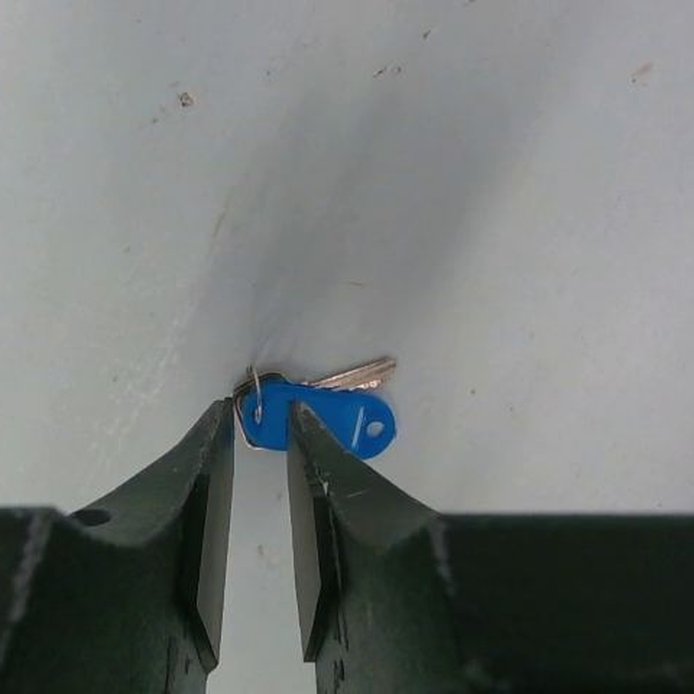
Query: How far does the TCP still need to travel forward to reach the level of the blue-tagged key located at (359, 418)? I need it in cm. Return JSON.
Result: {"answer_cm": 1.5}
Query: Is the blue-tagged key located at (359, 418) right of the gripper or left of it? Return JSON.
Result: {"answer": "right"}
